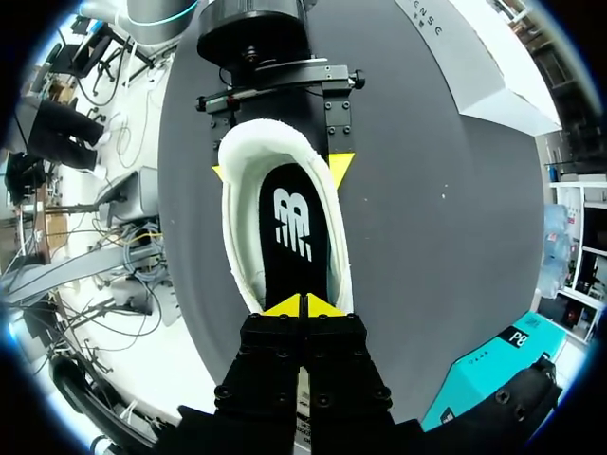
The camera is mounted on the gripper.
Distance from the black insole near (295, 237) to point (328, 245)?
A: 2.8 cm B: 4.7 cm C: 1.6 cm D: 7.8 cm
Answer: A: 2.8 cm
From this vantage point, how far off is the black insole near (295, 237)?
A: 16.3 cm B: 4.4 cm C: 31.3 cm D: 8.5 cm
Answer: A: 16.3 cm
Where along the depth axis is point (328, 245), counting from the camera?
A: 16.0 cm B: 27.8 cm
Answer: A: 16.0 cm
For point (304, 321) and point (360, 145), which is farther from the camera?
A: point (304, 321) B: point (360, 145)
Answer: B: point (360, 145)
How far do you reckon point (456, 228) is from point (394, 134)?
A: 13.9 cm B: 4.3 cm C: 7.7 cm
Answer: A: 13.9 cm
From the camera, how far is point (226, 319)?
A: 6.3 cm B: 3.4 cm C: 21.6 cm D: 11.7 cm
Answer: C: 21.6 cm
